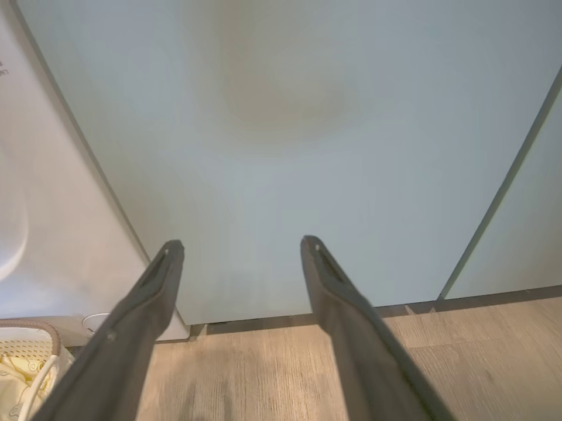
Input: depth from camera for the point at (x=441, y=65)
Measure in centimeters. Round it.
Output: 24 cm
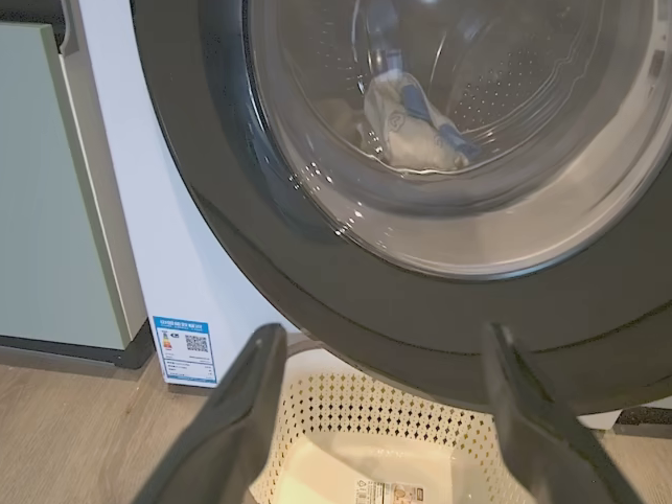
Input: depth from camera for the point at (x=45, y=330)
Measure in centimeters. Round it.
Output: 66 cm
